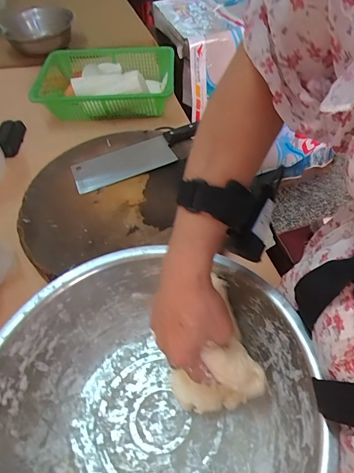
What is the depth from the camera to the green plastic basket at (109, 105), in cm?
78.6
